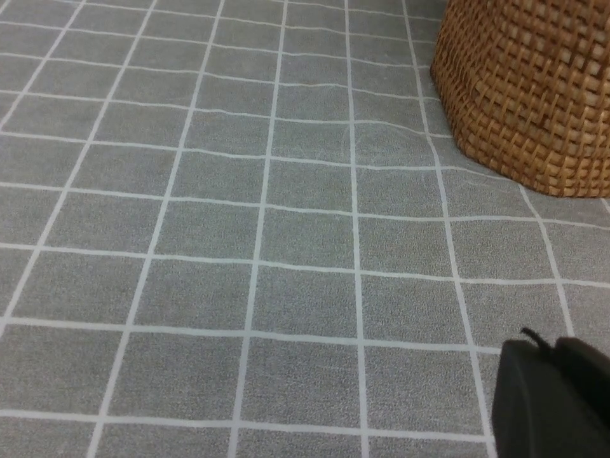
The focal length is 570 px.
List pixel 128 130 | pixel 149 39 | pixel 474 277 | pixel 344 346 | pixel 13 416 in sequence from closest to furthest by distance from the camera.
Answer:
pixel 13 416
pixel 344 346
pixel 474 277
pixel 128 130
pixel 149 39

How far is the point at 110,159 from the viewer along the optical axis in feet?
0.98

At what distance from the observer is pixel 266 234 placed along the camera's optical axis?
0.896ft

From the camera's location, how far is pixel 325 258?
0.27m

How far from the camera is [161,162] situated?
0.993ft

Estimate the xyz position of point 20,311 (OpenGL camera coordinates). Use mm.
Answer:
(-112, -32, -229)

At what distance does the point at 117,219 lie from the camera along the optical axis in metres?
0.27

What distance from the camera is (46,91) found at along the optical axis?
337 millimetres

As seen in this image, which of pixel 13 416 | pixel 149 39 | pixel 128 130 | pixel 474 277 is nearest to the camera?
pixel 13 416

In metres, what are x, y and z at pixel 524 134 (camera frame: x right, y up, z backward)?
(0.117, 0.050, -0.304)

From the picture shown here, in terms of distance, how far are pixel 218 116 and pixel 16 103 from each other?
0.361 feet

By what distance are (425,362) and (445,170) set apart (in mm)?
129

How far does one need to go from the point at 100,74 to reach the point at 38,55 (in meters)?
0.04

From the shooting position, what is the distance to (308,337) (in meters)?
0.23

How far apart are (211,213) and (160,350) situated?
7.9cm

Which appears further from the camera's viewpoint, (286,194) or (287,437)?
(286,194)

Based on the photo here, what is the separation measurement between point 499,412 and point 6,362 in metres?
0.18

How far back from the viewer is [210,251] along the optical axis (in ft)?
0.86

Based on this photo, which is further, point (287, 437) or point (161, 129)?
point (161, 129)

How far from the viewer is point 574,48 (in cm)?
26.8

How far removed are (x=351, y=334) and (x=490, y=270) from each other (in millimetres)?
80

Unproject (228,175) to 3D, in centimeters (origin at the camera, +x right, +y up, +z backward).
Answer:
(-4.0, 2.8, -30.1)

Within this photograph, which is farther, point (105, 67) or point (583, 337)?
point (105, 67)
